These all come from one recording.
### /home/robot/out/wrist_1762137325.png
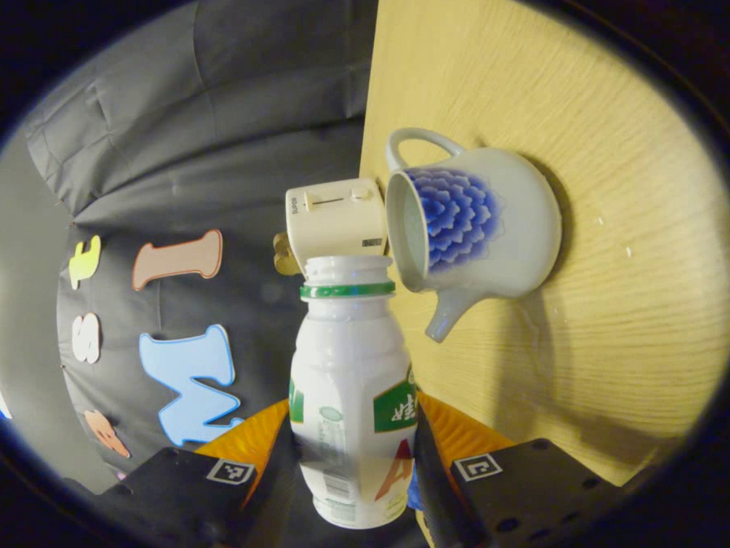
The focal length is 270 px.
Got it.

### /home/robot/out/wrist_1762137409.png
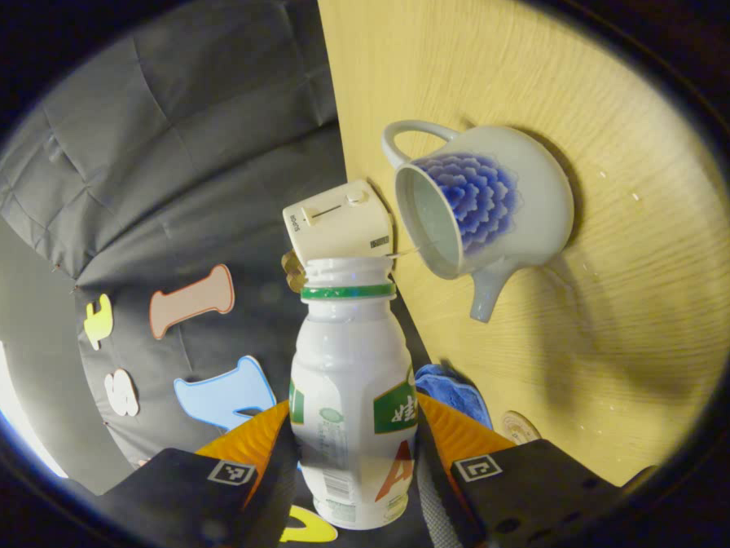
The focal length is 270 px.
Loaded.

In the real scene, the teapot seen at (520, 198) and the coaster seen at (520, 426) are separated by 29.6 centimetres, point to point.
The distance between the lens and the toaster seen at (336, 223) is 40.4 centimetres.
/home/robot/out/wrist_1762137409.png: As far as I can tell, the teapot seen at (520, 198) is 8.7 centimetres from the camera.
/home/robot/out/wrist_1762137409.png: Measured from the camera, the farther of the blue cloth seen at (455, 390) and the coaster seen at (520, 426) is the blue cloth.
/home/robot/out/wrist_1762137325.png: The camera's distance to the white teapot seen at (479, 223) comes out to 9.1 centimetres.
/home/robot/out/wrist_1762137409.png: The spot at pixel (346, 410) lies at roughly 8.5 centimetres from the camera.
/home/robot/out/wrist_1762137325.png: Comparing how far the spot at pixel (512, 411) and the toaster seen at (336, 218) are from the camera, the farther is the toaster seen at (336, 218).
